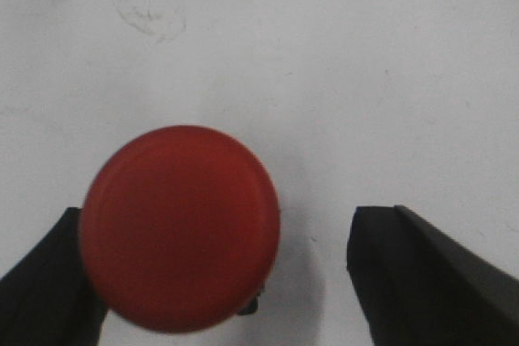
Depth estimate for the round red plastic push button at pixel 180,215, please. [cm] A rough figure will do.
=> ~8 centimetres.
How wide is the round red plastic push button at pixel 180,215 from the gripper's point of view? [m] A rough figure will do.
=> ~0.04 metres.
